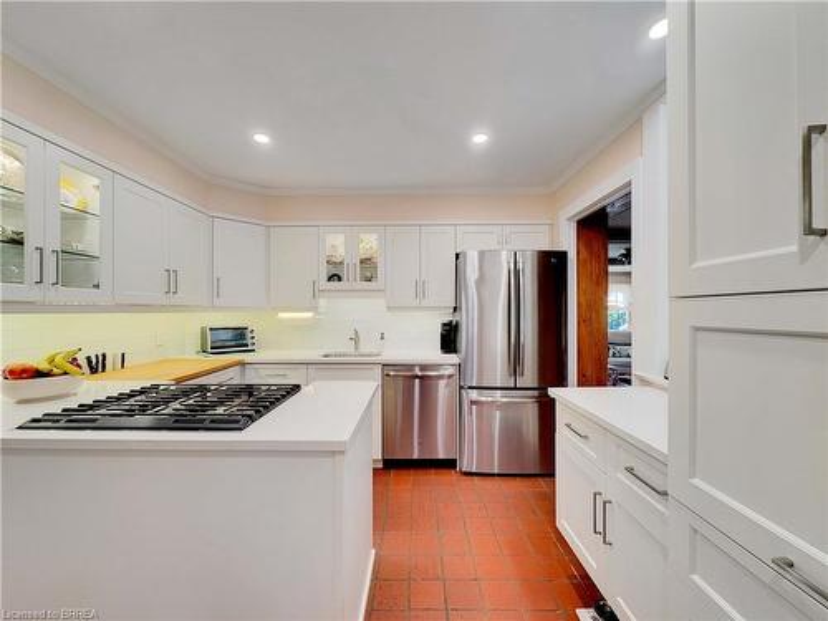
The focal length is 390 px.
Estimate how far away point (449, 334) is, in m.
3.680
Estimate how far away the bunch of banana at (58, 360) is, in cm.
180.4
